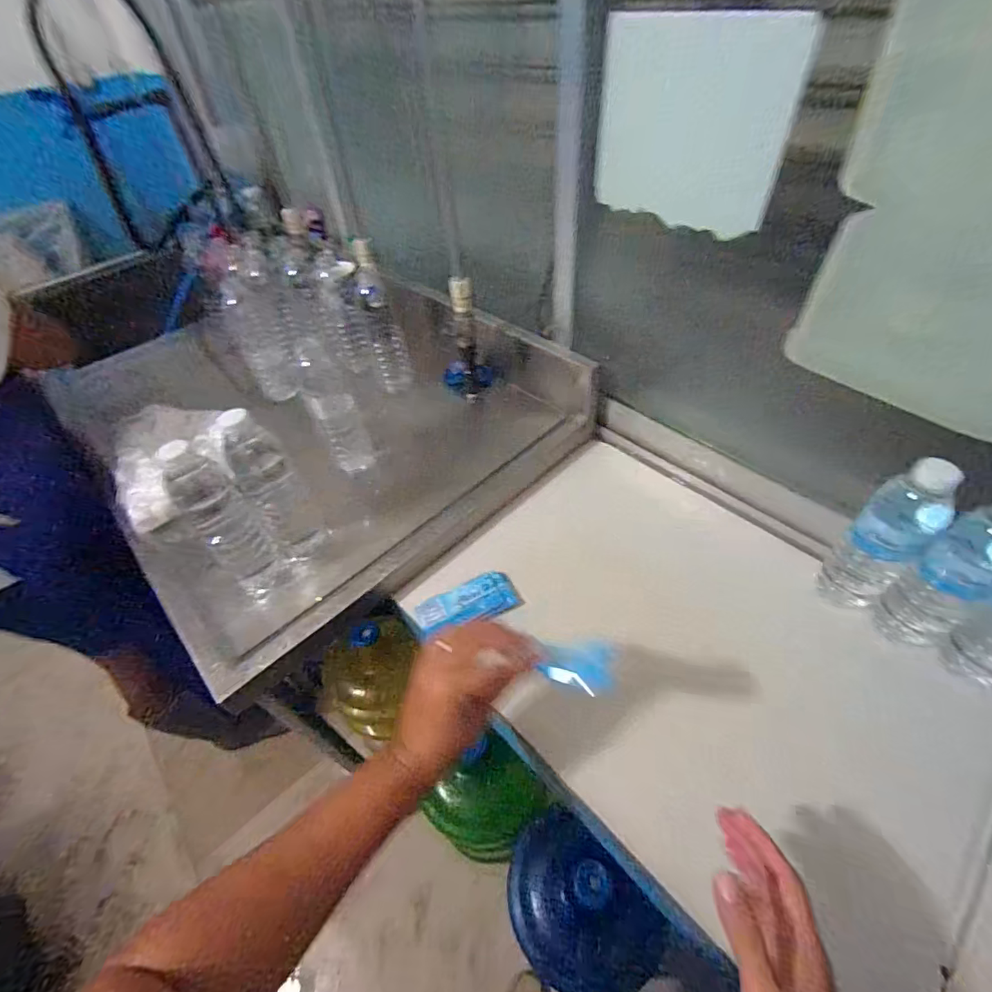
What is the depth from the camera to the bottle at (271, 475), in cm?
57.9
